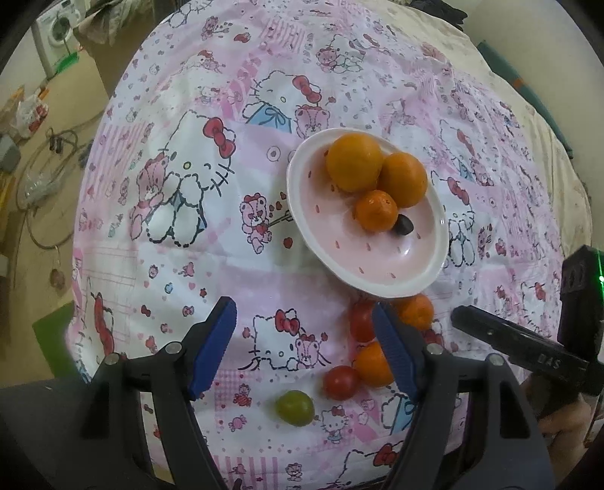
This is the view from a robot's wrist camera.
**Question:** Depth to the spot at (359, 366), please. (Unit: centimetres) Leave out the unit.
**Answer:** 17.2

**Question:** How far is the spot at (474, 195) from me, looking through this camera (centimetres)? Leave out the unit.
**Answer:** 29.6

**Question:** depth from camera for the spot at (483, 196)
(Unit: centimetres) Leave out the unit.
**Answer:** 30.6

